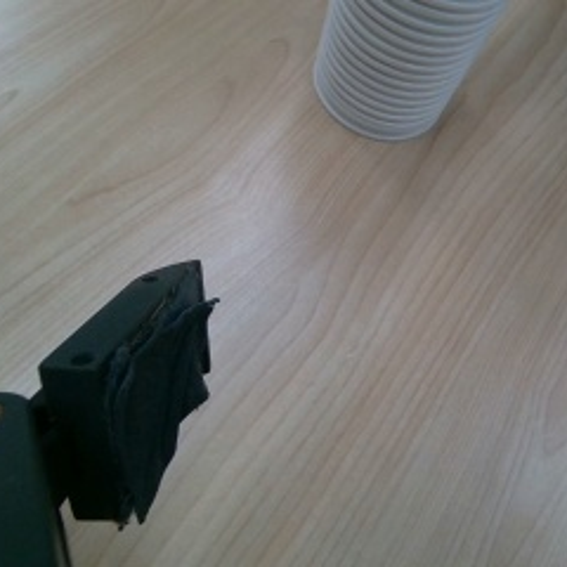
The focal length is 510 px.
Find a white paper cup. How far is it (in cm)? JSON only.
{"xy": [400, 46], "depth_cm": 21.1}
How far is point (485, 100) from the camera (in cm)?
29.3
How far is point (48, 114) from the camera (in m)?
0.23
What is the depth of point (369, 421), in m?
0.21
